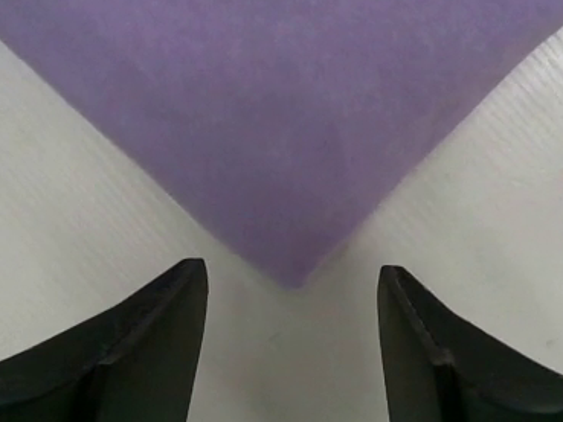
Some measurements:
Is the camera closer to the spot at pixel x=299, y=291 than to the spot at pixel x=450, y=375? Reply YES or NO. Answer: NO
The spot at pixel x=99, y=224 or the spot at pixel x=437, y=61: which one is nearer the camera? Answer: the spot at pixel x=437, y=61
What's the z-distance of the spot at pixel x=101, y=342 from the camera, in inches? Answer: 3.7 inches
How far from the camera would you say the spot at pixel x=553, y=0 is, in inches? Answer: 6.8 inches
